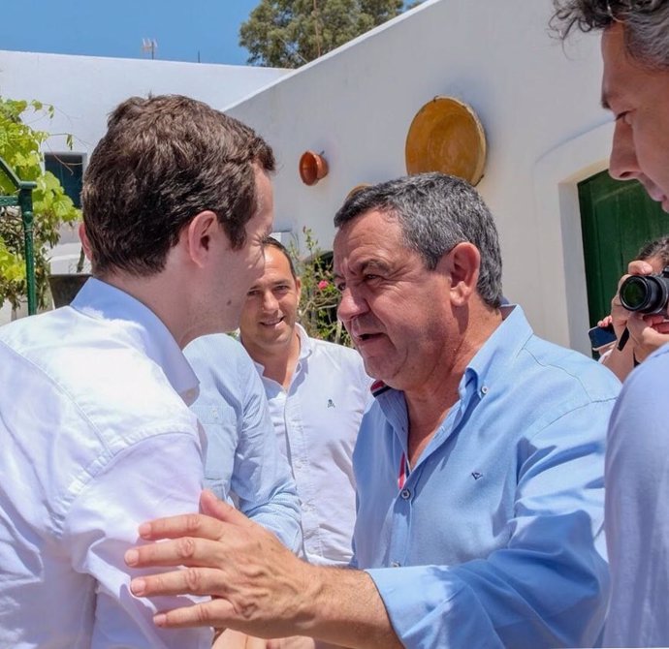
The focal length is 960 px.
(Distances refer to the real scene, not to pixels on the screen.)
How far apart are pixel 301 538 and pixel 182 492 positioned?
160 cm

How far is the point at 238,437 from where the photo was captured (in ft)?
9.90

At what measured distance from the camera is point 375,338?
221 centimetres

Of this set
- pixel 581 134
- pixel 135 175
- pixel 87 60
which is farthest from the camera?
pixel 87 60

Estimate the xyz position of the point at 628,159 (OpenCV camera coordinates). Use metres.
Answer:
(0.41, -0.23, 1.32)

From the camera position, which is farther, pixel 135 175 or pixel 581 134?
pixel 581 134

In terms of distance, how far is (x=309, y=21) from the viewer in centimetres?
2869

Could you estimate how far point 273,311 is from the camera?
3.89 m

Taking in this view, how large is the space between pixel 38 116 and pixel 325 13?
64.9ft

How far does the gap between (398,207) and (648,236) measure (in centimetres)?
369

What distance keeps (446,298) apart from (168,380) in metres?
0.81

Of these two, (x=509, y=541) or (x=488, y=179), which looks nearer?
(x=509, y=541)

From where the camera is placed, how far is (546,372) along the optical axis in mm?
1883

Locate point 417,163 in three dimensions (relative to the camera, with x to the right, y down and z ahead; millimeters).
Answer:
(579, -1127, 6684)

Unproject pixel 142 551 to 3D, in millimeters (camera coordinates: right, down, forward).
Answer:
(-255, 301, 1267)

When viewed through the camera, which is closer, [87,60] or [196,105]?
[196,105]

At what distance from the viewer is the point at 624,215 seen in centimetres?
561

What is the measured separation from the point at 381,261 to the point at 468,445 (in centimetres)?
51

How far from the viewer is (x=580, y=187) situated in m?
5.77

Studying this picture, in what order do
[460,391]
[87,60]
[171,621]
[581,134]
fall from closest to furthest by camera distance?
[171,621] < [460,391] < [581,134] < [87,60]

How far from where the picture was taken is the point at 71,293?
4992 millimetres

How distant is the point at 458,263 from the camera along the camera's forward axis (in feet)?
7.11

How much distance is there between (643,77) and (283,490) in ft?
6.73
